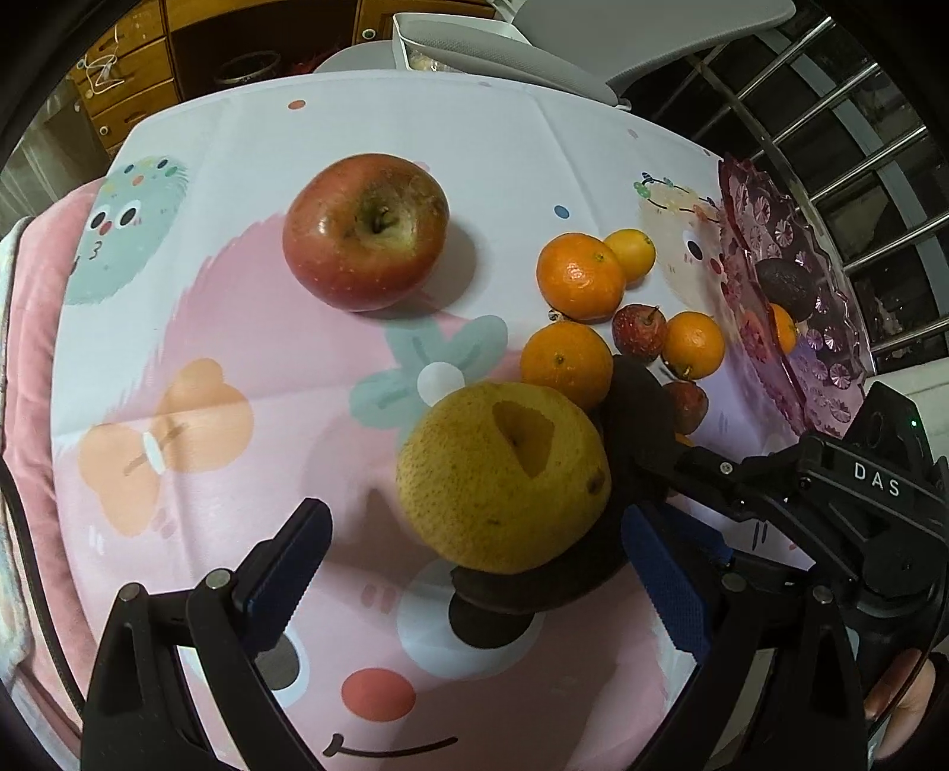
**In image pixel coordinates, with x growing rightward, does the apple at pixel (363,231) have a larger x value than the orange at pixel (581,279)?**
no

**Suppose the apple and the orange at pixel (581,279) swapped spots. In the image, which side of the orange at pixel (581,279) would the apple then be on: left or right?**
right

